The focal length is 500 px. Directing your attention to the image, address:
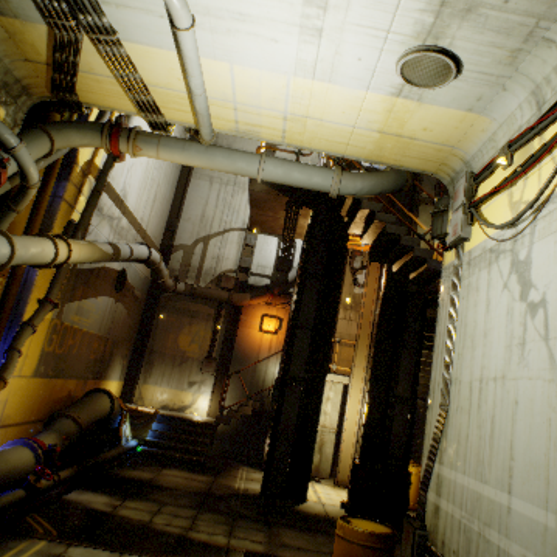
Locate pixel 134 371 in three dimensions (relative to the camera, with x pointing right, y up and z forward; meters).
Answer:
(-5.65, -3.62, 20.16)

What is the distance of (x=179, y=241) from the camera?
21370 mm

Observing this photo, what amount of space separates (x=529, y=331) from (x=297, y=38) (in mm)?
4678

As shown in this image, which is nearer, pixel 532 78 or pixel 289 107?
pixel 532 78

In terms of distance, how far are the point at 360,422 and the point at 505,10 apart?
575 inches

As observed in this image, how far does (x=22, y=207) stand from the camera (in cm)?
895

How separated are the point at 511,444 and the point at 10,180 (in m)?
8.63

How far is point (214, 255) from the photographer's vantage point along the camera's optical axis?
2129cm

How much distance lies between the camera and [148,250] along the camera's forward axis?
1503 centimetres

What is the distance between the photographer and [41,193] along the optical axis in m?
10.9

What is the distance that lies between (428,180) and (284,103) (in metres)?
8.56

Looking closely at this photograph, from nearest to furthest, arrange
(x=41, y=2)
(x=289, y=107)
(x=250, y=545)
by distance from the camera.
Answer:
(x=41, y=2) < (x=289, y=107) < (x=250, y=545)

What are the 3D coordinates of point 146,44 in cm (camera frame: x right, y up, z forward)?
(-192, 345, 722)

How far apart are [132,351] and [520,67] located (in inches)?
690

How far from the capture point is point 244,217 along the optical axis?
2168 centimetres

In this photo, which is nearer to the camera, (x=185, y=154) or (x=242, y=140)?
(x=185, y=154)

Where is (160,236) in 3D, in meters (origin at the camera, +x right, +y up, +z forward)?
(-4.85, 1.80, 20.83)

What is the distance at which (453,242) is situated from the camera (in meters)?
8.15

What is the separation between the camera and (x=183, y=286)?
20034 mm

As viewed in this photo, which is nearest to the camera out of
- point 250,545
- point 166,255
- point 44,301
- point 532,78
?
point 532,78

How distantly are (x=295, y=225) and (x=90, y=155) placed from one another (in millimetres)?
6960

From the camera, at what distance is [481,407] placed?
6428mm

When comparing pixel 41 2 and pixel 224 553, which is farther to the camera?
pixel 224 553
